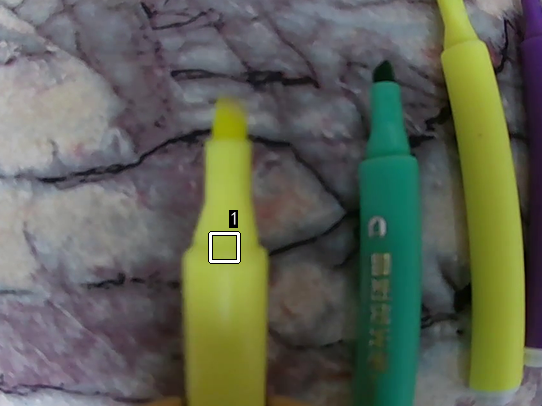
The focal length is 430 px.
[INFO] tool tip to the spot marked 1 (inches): 1.4
